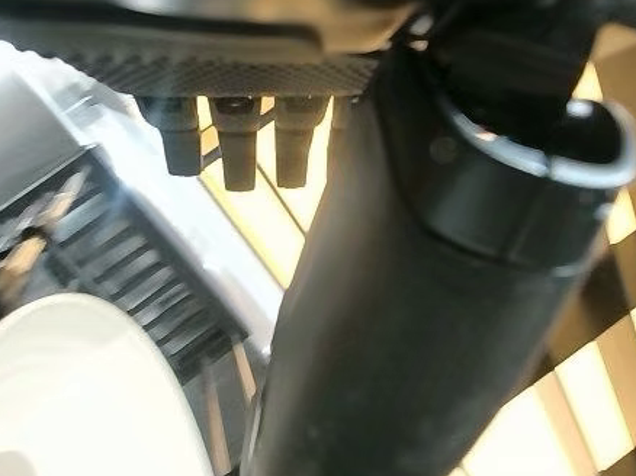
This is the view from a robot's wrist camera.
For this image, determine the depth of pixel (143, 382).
22.3 centimetres
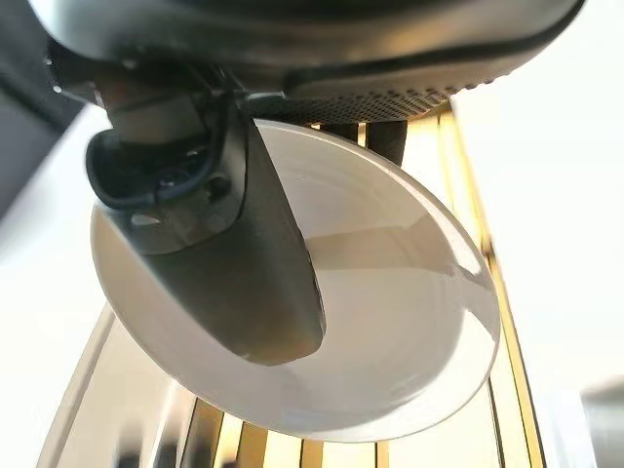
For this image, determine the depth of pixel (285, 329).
8.1 centimetres
